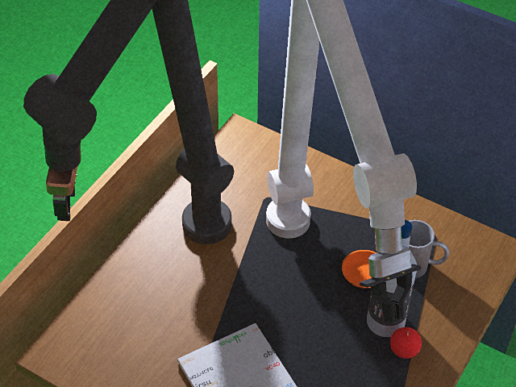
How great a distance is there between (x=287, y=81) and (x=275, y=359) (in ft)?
1.742

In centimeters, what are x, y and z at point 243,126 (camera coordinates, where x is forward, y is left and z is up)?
(242.1, 3.2, 15.5)

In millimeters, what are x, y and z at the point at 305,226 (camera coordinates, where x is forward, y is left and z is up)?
(2202, -101, -70)

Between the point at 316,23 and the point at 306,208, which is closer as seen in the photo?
the point at 316,23

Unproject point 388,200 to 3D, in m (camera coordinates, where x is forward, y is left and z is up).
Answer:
(1.612, -0.200, -0.011)

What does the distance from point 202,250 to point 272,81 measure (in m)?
0.517

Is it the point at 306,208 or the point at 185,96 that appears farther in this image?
the point at 306,208

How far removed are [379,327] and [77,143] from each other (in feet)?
2.330

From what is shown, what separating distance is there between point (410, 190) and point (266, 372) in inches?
21.65

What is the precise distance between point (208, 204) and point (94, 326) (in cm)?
33.1

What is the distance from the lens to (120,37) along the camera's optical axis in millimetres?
1632

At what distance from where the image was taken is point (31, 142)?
319.5cm

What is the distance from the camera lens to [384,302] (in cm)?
166.1

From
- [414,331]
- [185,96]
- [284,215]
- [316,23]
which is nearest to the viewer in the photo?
[316,23]

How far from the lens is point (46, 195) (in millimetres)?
3060

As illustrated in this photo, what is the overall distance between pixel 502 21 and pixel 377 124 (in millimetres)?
553

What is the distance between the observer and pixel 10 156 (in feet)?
10.353

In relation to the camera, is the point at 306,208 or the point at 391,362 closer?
the point at 391,362

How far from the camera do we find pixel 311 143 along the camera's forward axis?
257.6cm

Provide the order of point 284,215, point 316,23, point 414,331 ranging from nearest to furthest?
point 316,23 < point 414,331 < point 284,215

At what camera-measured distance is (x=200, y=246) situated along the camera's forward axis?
2.195 metres

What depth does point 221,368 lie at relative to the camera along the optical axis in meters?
1.988

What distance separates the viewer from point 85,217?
2.129 meters
